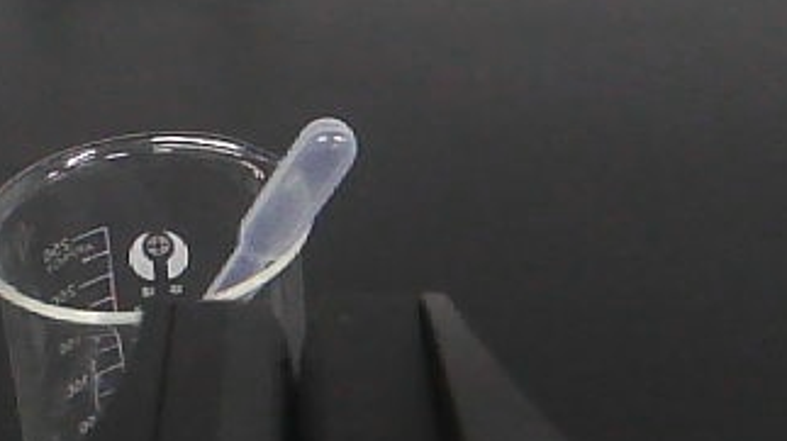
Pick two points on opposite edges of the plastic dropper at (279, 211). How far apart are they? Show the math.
Real size ≈ 1.3 cm
Endpoints: (257, 198), (311, 231)
Apparent size = √((311 - 257)² + (231 - 198)²) = 63 px
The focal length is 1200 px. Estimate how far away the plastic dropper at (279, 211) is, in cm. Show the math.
Distance = focal length × real size / apparent size = 1200 × 1.3 / 63 = 24.8 cm
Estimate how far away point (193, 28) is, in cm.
60.7
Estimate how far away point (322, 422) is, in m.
0.09
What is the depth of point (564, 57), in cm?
55.4
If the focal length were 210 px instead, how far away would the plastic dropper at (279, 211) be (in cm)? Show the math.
Distance = focal length × real size / apparent size = 210 × 1.3 / 63 = 4.3 cm
